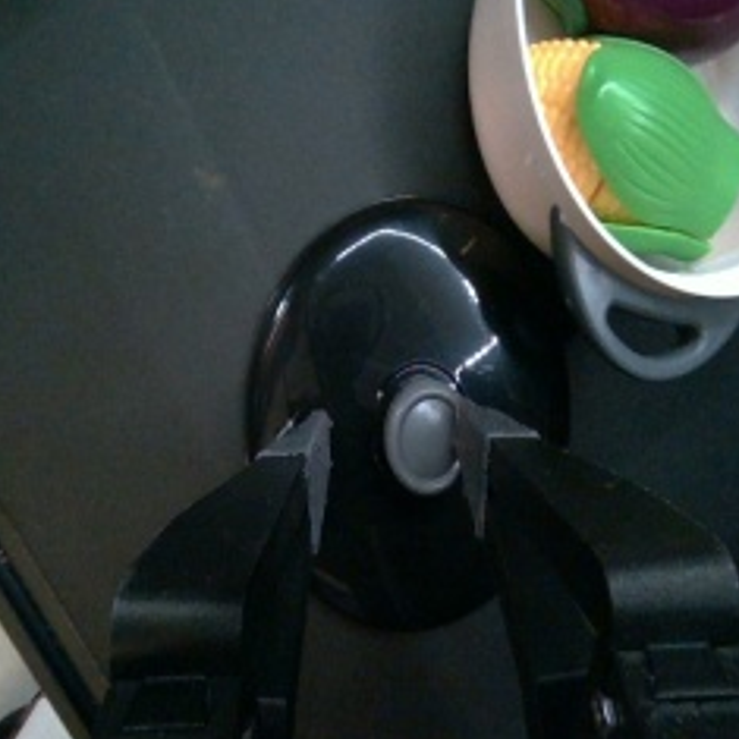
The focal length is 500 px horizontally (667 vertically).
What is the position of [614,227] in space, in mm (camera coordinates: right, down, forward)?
(77, -33, 154)

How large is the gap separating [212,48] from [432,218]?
0.089 m

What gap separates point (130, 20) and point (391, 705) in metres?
0.207

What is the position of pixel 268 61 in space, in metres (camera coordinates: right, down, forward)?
(-0.035, -0.081, 0.174)

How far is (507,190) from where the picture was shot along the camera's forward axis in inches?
6.37

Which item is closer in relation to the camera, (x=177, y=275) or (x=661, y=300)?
(x=661, y=300)

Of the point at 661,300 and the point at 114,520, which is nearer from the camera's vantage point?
the point at 661,300

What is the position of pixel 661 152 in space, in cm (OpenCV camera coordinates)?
(8.7, -4.8, 14.5)

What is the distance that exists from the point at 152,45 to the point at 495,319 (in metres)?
0.139

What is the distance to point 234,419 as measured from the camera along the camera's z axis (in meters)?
0.176

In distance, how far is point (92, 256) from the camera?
169 mm

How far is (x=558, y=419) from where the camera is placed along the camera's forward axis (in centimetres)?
18.4

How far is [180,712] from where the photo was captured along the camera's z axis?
0.224 ft

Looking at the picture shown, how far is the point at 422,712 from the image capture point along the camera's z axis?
0.613ft

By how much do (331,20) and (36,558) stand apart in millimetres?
176

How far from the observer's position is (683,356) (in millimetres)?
145

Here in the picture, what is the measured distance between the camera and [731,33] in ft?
0.528

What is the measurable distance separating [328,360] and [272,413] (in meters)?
0.024

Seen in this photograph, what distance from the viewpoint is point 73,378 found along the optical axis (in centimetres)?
16.9

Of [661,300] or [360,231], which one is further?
[360,231]
